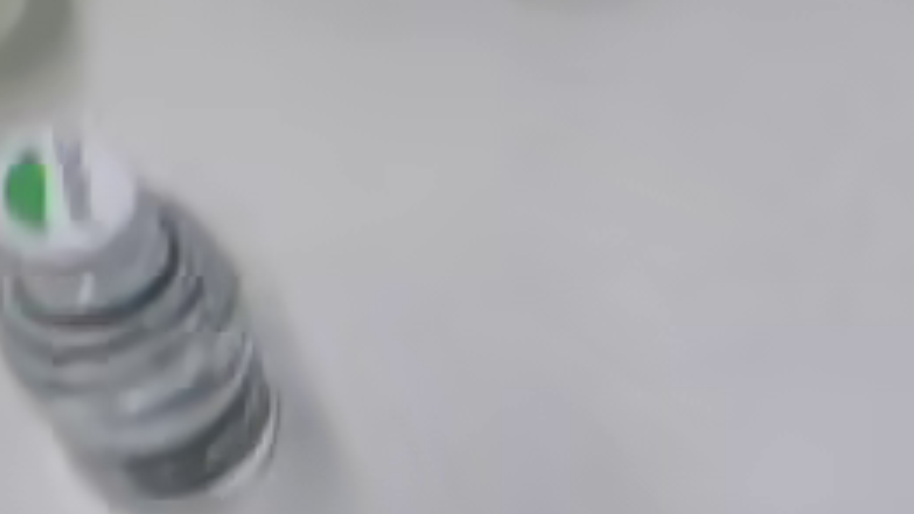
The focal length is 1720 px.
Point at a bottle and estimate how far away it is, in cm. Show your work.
Location: (124, 330)
Opposite edges: (24, 388), (215, 252)
Apparent size = √((215 − 24)² + (388 − 252)²) = 234 px
True size ≈ 5.3 cm
Distance from the camera = focal length × true size ÷ apparent size = 1720 × 5.3 ÷ 234 = 39.0 cm
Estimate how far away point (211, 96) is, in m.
0.544
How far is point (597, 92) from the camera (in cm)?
54.9
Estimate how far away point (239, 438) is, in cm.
44.2
